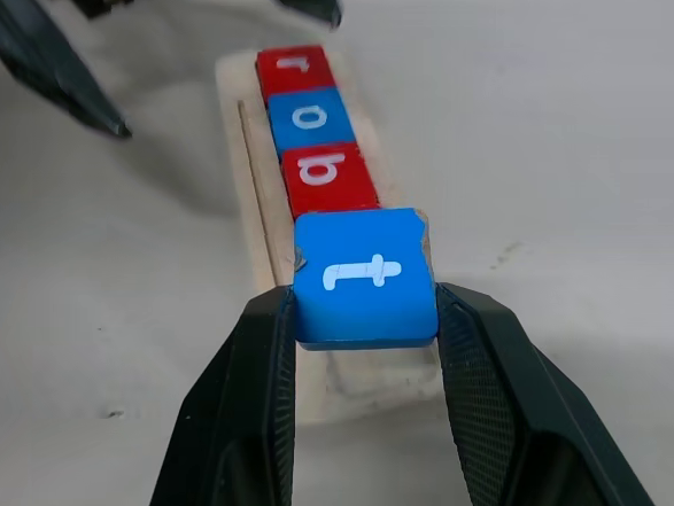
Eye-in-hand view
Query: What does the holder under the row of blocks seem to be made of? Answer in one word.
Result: Wood
Query: Quick one: depth of the wooden tray near [260, 224]?
Result: around 17.1cm
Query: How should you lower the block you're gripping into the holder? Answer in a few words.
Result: Slowly, keeping it level
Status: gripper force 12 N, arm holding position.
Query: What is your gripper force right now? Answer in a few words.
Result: 12 N
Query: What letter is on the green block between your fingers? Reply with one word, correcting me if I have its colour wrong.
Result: Blue
